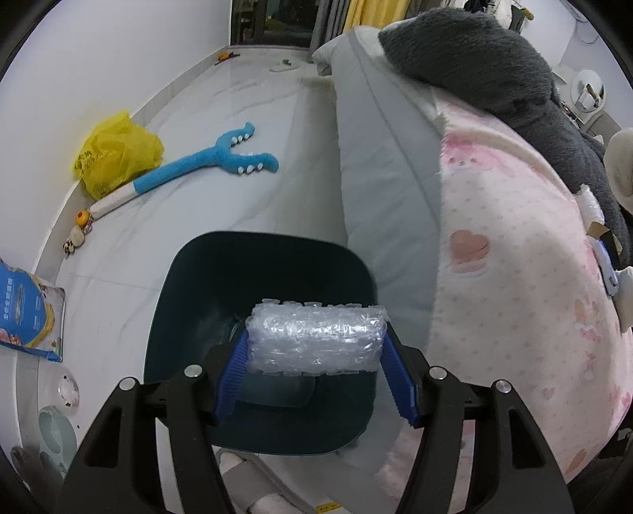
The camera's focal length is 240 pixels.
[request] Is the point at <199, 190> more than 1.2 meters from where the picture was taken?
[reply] No
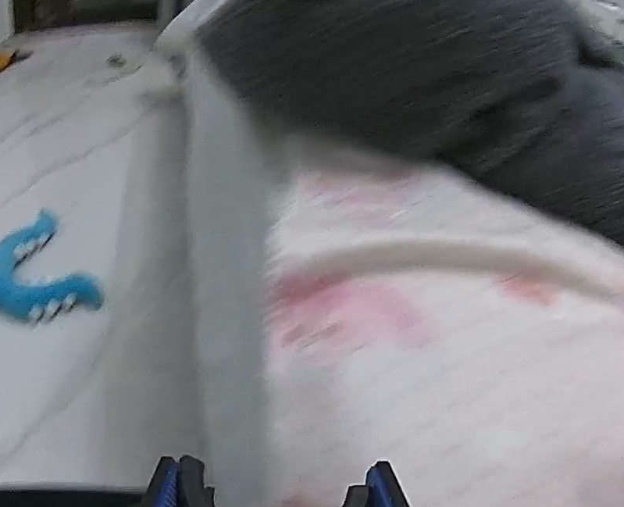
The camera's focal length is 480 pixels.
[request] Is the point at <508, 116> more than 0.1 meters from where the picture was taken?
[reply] Yes
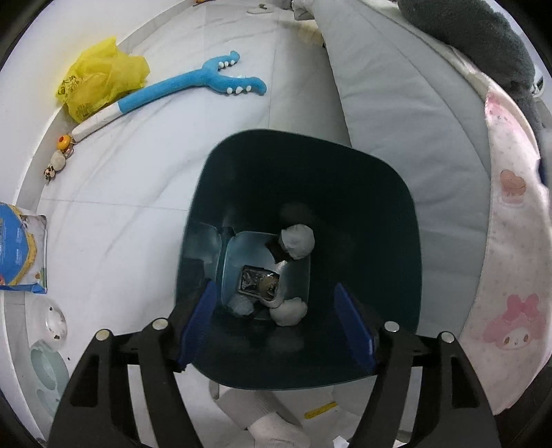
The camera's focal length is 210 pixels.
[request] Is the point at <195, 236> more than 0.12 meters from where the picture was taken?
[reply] Yes
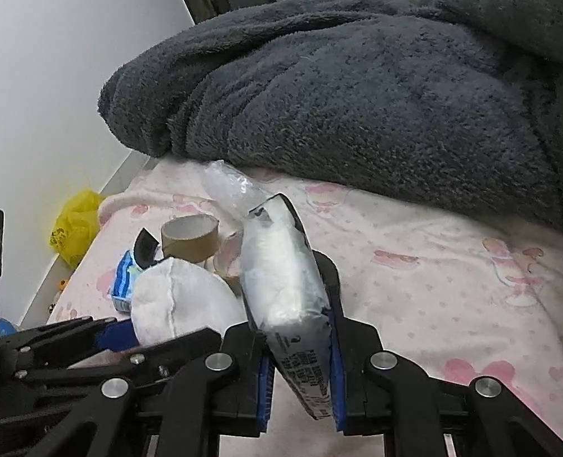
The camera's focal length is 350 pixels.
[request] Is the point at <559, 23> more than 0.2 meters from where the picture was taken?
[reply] No
